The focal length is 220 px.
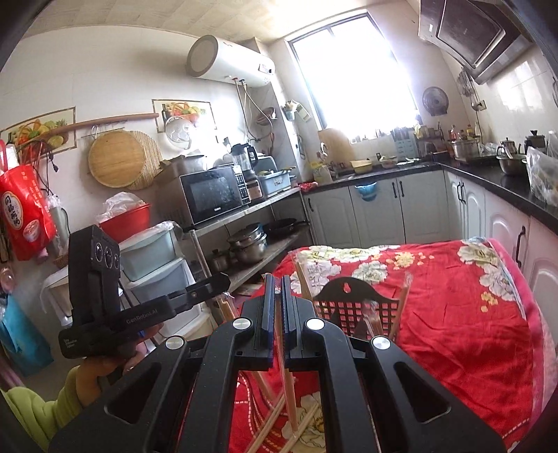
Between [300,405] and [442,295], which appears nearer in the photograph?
[300,405]

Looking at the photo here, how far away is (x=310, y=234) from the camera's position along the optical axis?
1961 millimetres

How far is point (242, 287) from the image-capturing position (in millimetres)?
1291

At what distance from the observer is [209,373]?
5.2 centimetres

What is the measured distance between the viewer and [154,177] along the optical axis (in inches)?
43.13

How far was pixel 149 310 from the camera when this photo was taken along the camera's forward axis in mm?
130

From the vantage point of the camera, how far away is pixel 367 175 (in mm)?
1587

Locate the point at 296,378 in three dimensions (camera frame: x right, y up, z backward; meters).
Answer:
(0.034, -0.261, -0.306)

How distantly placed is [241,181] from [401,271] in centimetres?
108.1

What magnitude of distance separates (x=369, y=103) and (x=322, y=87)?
570 mm

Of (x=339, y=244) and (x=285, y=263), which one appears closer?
(x=285, y=263)

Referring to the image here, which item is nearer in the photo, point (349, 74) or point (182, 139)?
point (182, 139)

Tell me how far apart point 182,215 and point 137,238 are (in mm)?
303

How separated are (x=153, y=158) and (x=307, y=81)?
1.949 meters

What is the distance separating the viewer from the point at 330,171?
2.051m

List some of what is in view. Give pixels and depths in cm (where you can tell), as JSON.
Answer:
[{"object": "pale wooden chopstick", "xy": [288, 390]}, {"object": "black microwave oven", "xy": [213, 193], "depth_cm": 112.0}, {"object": "round bamboo board", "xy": [117, 159], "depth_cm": 92.1}, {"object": "white cylindrical water heater", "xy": [230, 61]}]

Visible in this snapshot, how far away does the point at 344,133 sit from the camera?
201.9 cm

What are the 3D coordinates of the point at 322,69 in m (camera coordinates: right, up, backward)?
(0.518, 1.835, -1.916)
